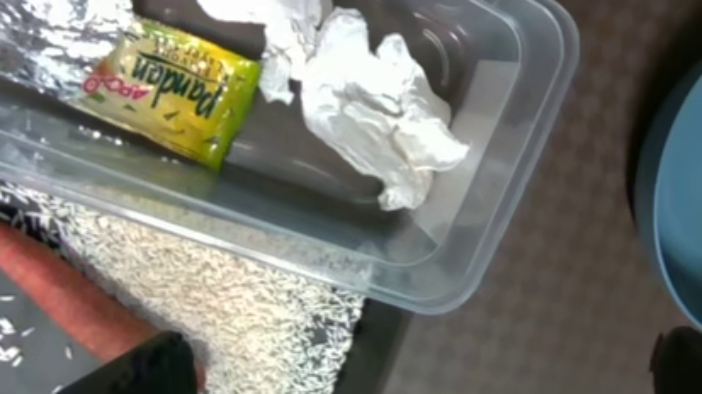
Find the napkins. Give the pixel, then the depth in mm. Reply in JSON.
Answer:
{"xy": [298, 45], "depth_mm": 250}

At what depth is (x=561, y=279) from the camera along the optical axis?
0.33m

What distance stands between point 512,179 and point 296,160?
12.3cm

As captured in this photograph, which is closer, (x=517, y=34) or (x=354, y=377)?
(x=517, y=34)

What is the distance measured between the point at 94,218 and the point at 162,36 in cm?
9.5

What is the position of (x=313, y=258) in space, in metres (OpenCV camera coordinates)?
(-0.013, 0.023, 0.216)

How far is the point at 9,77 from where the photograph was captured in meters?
0.26

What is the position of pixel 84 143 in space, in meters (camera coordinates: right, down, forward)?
(-0.123, -0.025, 0.272)

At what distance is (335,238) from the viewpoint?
284 millimetres

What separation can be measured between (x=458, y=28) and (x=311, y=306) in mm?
169

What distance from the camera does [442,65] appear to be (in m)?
0.29

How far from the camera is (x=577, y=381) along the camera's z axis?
1.146 ft

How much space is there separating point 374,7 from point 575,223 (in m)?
0.17

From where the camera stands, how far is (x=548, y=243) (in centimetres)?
32.5

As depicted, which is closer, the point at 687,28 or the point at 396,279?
the point at 396,279

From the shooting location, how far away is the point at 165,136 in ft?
0.91

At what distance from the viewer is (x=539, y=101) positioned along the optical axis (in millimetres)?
209

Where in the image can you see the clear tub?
(543, 28)

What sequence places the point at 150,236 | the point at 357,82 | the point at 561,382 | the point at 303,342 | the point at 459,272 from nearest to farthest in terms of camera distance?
1. the point at 459,272
2. the point at 357,82
3. the point at 150,236
4. the point at 303,342
5. the point at 561,382
